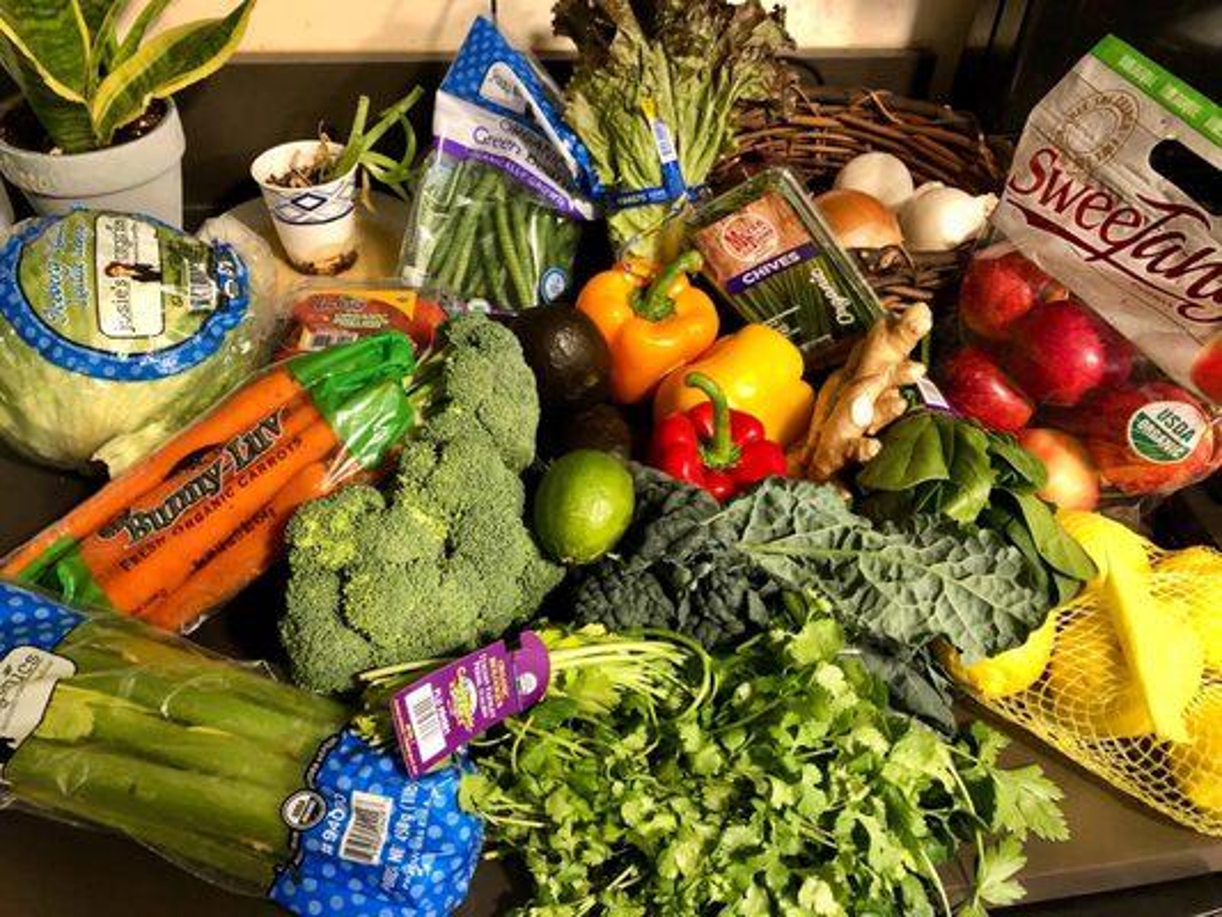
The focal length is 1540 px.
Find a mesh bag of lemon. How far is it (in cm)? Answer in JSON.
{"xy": [1126, 672], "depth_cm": 94.8}
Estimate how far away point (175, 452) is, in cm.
98.7
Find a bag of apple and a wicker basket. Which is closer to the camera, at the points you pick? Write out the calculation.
Bag of apple: at (1101, 285), depth ≈ 102.9 cm
Wicker basket: at (865, 131), depth ≈ 122.4 cm
Comparison: 102.9 < 122.4
Closer: bag of apple
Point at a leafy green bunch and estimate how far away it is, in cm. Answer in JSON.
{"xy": [815, 560], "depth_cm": 96.0}
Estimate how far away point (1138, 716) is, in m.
0.935
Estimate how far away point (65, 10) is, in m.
1.025
